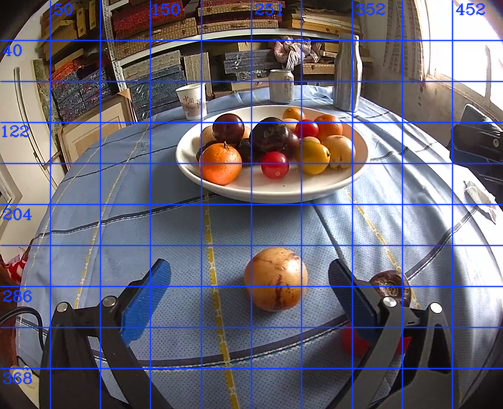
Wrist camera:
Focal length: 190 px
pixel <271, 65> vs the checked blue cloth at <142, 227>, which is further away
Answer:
The farther one is pixel <271, 65>.
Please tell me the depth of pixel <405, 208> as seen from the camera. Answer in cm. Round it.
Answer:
Approximately 17 centimetres.
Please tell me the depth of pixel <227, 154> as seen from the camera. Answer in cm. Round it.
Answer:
It's about 19 centimetres away.
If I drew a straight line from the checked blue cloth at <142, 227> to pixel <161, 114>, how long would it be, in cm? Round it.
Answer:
Close to 43 centimetres.
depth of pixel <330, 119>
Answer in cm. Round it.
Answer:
The camera is 24 centimetres from pixel <330, 119>.
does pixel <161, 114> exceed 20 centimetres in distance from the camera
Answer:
Yes.
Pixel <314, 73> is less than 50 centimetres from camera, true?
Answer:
No.
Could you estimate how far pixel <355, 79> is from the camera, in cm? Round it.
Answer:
Depth: 34 centimetres.
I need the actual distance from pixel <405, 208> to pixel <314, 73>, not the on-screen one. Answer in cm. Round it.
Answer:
Straight line: 135 centimetres.
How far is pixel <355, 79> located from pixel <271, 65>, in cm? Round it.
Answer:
approx 100 centimetres
